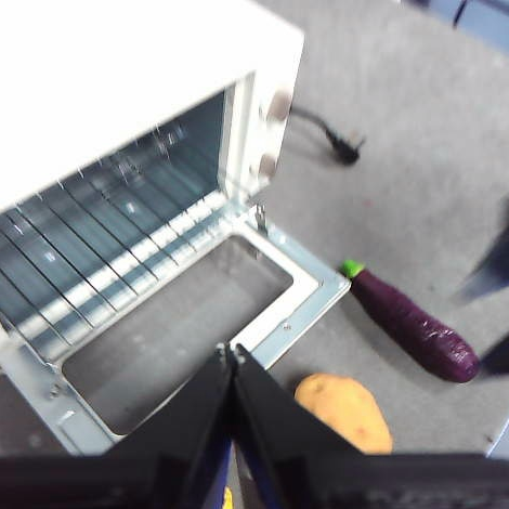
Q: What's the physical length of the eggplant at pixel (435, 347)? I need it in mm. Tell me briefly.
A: Somewhere around 165 mm.
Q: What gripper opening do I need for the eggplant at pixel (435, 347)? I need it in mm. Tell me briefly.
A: Close to 40 mm.
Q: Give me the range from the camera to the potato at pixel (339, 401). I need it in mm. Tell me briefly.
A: The potato at pixel (339, 401) sits about 409 mm away.
